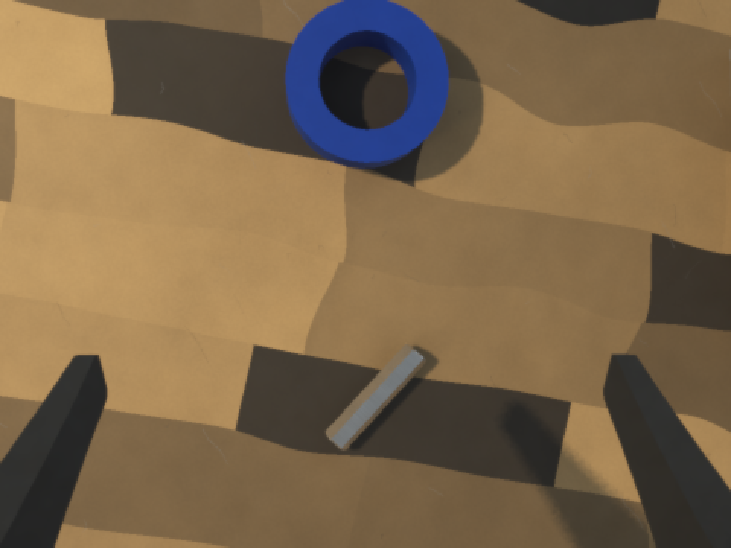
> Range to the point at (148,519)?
Approximately 26.2 centimeters.
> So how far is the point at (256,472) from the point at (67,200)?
Approximately 11.5 centimeters.
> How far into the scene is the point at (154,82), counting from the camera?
Approximately 25.7 centimeters.
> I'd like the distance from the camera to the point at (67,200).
Approximately 25.6 centimeters.
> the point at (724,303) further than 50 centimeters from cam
No.
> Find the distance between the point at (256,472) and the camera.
Approximately 26.5 centimeters.
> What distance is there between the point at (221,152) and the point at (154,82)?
Approximately 3.3 centimeters.
